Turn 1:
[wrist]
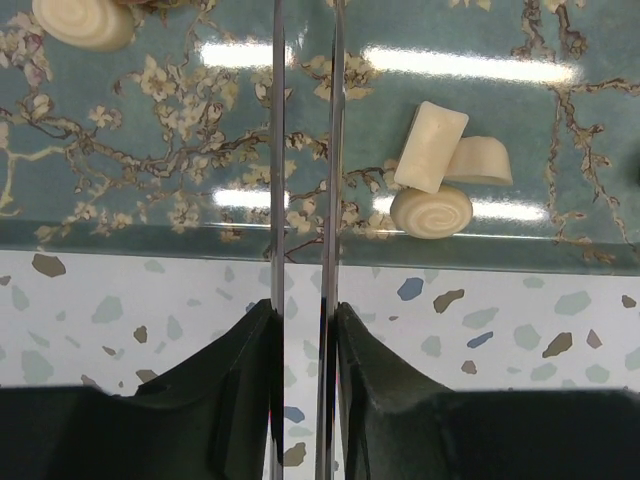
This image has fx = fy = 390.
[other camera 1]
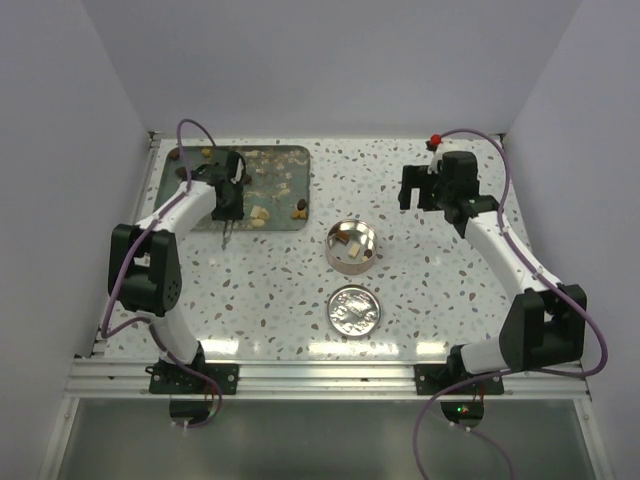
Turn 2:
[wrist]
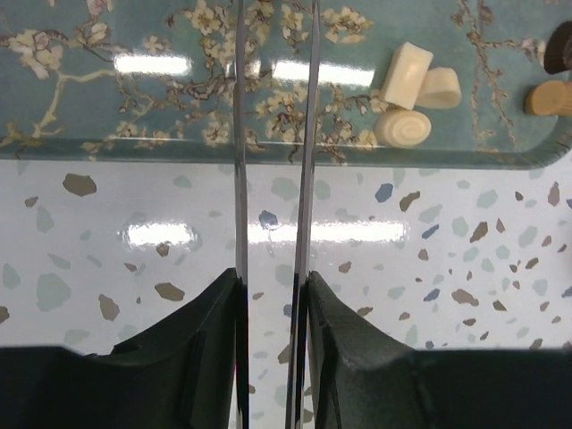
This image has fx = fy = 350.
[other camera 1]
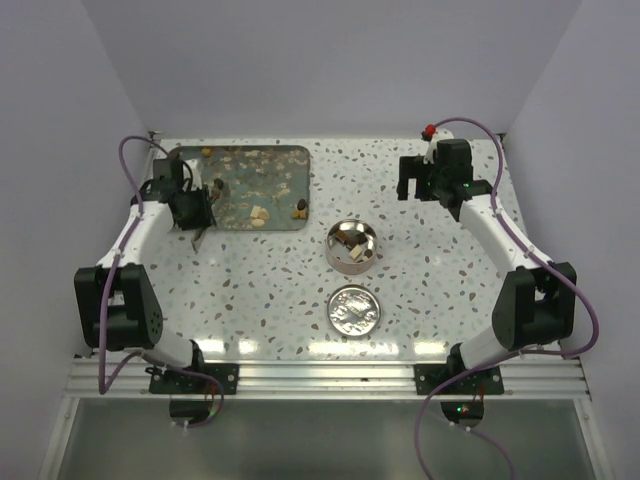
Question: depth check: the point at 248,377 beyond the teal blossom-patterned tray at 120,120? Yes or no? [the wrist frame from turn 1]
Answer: No

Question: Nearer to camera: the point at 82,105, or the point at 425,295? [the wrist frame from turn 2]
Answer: point at 82,105

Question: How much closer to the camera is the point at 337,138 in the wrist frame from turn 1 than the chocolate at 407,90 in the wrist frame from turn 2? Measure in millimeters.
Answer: 38

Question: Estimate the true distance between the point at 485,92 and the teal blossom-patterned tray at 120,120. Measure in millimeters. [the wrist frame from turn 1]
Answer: 171

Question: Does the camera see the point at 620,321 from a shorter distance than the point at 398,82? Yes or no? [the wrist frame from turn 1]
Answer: No

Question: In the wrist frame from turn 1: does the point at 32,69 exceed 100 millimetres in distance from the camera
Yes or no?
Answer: Yes

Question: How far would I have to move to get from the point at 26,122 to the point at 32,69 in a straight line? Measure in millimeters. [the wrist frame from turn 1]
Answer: 25

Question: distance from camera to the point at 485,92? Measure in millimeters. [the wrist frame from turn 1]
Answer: 174

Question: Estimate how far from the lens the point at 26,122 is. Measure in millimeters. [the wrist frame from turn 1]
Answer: 188

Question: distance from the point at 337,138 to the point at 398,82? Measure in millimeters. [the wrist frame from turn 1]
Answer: 37

